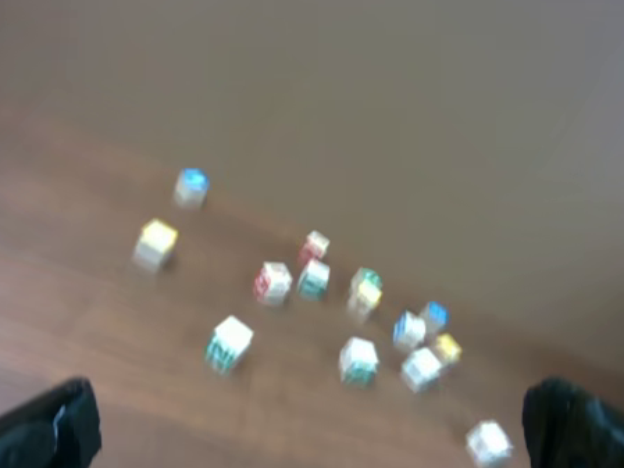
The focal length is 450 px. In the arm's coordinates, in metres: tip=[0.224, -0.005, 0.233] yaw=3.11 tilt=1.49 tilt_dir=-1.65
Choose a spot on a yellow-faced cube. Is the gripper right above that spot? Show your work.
Yellow-faced cube: at (159, 235)
Where the gripper would land: below the image
Offset right in the image ≈ -0.069 m
Offset up in the image ≈ 0.344 m
Image right, in the arm's axes = (cos(yaw), sin(yaw)) = (cos(3.11), sin(3.11)) = (-1.000, 0.032)
Image up, in the arm's axes = (-sin(yaw), cos(yaw)) = (-0.032, -1.000)
Move = offset right · image right + offset up · image up = -0.069 · (-1.000, 0.032) + 0.344 · (-0.032, -1.000) = (0.058, -0.346) m
Goal = tip + move = (0.224, -0.005) + (0.058, -0.346) = (0.282, -0.351) m
Length of the move = √(0.058² + (-0.346)²) = 0.351 m
Lined up (within 0.02 m)? 0.351 ≥ 0.02, so no
